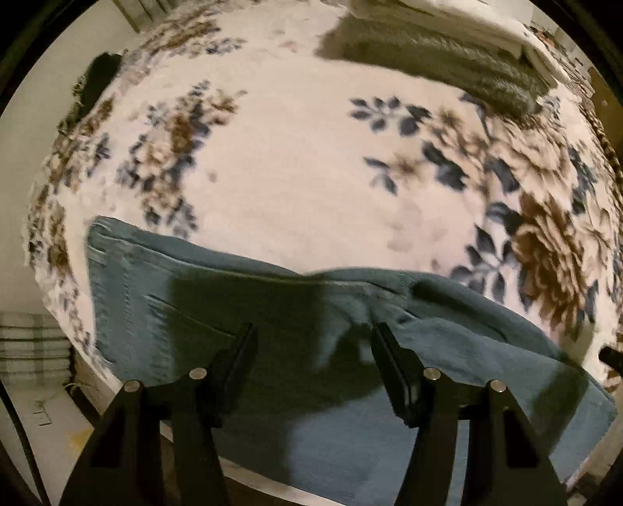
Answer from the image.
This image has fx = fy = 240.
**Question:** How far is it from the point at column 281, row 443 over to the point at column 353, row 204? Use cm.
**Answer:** 19.9 cm

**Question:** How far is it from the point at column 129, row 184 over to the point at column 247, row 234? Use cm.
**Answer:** 20.7 cm

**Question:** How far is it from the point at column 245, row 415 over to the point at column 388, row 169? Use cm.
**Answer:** 23.5 cm

